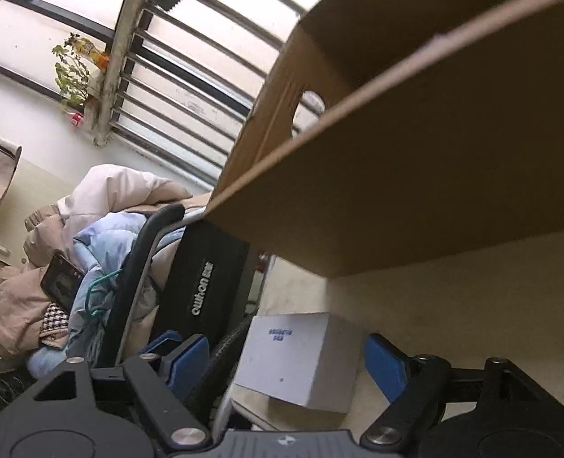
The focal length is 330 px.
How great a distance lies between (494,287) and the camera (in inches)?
5.65

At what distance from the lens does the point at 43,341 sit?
42.4 cm

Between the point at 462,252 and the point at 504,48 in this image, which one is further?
the point at 462,252

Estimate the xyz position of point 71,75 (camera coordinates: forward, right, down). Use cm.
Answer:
(101.4, -81.3, -61.8)

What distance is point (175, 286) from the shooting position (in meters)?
0.468

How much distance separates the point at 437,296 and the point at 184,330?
0.385 metres

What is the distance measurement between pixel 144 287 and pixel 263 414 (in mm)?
284

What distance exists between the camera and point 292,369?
18.8 cm

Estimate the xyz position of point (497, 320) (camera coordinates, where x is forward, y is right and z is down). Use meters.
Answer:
(0.134, 0.105, 0.042)

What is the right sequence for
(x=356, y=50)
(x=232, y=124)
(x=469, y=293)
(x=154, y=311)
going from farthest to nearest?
(x=232, y=124)
(x=154, y=311)
(x=356, y=50)
(x=469, y=293)

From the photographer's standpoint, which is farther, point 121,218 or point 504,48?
point 121,218

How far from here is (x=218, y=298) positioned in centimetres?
49.7

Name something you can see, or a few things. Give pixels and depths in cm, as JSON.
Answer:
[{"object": "cardboard box", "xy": [446, 156], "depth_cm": 11.2}, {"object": "phone", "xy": [61, 283], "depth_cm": 46.0}, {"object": "grey box", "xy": [298, 357], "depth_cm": 19.0}]

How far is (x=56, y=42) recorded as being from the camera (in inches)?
35.61

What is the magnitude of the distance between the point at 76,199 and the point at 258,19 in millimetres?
584

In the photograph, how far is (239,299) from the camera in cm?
52.1

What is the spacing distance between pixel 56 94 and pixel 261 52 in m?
1.067

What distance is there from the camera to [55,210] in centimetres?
54.0
